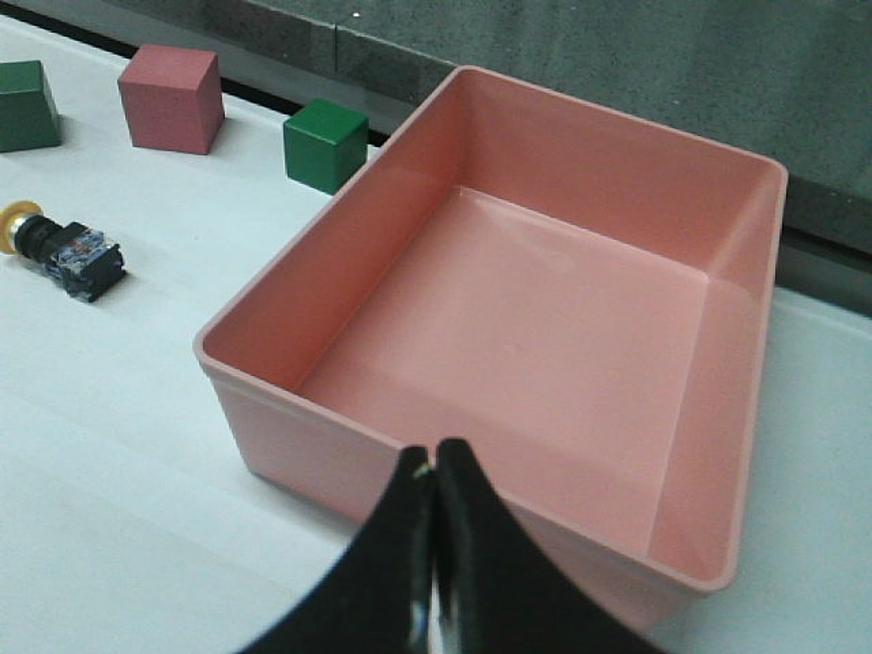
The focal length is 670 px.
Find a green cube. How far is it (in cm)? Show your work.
Location: (324, 135)
Endpoints: (309, 184), (338, 105)
Apparent size = √((338 − 309)² + (184 − 105)²) = 84 px
Actual size ≈ 6.6 cm
Depth = focal length × actual size ÷ apparent size = 670 × 6.6 ÷ 84 = 52.6 cm
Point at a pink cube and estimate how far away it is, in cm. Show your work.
Location: (168, 85)
Endpoints: (120, 92), (223, 104)
Apparent size = √((223 − 120)² + (104 − 92)²) = 104 px
Actual size ≈ 8.1 cm
Depth = focal length × actual size ÷ apparent size = 670 × 8.1 ÷ 104 = 52.2 cm
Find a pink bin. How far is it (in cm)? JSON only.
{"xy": [537, 282], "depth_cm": 49.0}
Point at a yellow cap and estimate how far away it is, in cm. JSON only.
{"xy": [22, 207], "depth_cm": 44.1}
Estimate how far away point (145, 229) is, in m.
0.487
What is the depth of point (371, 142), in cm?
59.4
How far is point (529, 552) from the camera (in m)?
0.079
